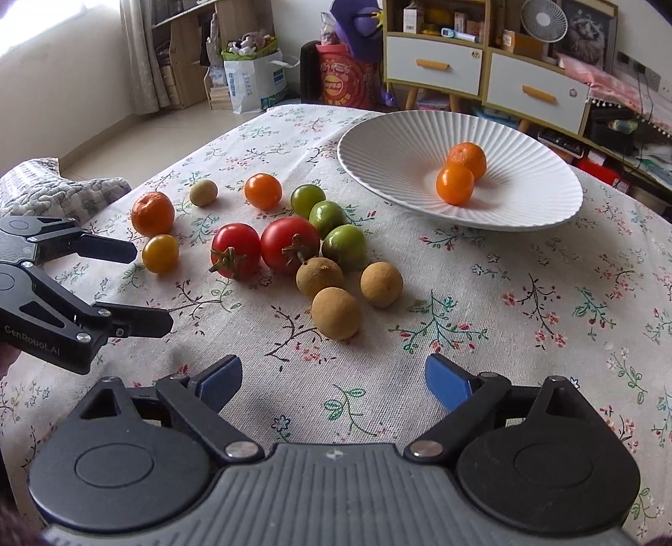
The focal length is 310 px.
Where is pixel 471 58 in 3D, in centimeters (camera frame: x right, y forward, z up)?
(47.4, 78.1, 77.7)

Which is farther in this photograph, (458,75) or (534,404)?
(458,75)

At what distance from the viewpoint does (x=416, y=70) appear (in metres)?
0.92

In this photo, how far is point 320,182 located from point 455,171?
0.405ft

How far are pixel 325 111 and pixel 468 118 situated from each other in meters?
0.22

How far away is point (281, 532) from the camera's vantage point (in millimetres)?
35

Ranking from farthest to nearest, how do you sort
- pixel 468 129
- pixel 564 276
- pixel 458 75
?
pixel 458 75
pixel 468 129
pixel 564 276

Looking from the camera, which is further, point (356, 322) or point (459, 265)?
point (459, 265)

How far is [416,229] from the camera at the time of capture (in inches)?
8.78

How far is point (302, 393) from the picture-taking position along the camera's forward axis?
15.2 centimetres

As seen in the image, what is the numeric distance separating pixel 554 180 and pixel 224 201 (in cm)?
30.2

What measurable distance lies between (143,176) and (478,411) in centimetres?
143.1

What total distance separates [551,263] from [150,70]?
2354 mm

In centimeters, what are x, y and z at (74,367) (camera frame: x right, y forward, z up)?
(-11.5, 9.9, -3.6)

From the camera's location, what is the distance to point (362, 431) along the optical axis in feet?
0.44

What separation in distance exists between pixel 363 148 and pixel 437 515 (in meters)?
0.26

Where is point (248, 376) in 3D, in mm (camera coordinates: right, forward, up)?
(-46, 160, -49)

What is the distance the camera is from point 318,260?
0.18 m

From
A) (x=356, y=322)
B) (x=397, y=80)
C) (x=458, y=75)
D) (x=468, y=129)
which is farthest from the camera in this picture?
(x=397, y=80)

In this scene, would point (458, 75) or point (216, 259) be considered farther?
point (458, 75)

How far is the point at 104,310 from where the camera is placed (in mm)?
127

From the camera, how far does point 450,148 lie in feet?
0.91

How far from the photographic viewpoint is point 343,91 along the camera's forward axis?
1.18 meters
